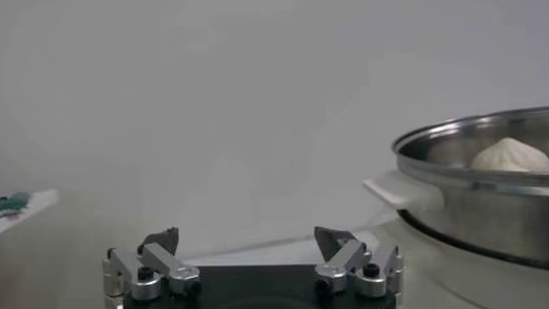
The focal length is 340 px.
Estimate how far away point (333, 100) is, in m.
0.642
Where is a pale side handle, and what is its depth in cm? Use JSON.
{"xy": [405, 193], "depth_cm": 31.7}
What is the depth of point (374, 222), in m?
0.686
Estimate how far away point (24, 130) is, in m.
0.670
